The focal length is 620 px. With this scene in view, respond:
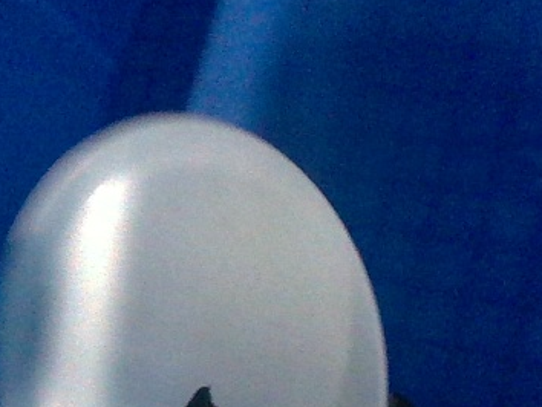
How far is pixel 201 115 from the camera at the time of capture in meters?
0.340

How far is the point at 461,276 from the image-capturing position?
0.261m

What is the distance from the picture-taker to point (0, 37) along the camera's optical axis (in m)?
0.284

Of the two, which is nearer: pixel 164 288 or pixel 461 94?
pixel 164 288

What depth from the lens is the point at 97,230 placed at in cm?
24.9

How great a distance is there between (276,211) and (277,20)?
0.165 meters

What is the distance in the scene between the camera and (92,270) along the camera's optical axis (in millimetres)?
248

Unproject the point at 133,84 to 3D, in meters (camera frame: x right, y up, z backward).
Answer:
(-0.080, 0.068, -0.363)

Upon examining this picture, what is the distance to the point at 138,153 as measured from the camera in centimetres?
24.1

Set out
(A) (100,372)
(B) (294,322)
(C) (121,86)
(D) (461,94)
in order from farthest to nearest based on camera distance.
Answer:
(C) (121,86)
(D) (461,94)
(A) (100,372)
(B) (294,322)

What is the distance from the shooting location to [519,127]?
0.895 feet

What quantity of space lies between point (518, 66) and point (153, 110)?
0.189m

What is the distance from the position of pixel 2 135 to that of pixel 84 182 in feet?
0.225

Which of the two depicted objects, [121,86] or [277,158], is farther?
[121,86]

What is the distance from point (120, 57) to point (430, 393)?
24.8 cm

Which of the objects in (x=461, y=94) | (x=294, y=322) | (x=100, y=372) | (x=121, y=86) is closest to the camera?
(x=294, y=322)

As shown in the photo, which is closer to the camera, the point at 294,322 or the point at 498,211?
the point at 294,322

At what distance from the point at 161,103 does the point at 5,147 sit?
0.095 metres

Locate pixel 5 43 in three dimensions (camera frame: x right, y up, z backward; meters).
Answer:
(-0.123, 0.074, -0.287)

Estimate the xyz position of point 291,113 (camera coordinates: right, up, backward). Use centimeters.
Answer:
(1.0, 4.5, -31.9)

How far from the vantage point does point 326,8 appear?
1.091 feet

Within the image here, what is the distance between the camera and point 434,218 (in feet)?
0.899

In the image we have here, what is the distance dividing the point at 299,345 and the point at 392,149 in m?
0.127
